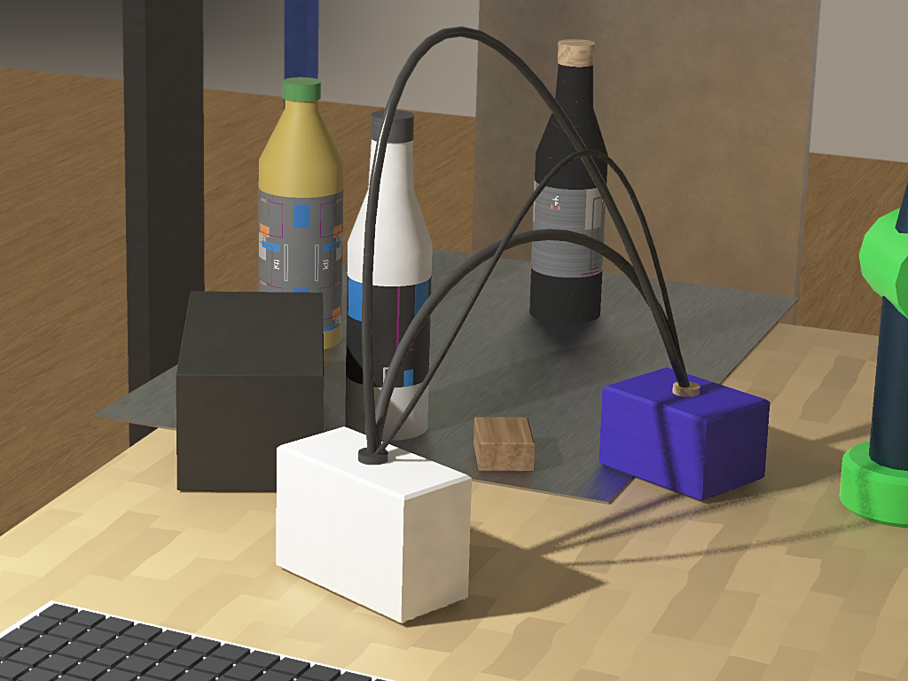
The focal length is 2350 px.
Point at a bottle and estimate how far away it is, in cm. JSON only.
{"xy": [391, 287], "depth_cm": 164.2}
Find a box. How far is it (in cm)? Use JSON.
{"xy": [246, 386], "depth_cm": 155.3}
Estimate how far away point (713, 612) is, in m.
1.414
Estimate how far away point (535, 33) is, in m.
3.927
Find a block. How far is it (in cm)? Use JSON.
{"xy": [504, 444], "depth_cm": 161.8}
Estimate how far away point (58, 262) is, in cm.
504.5
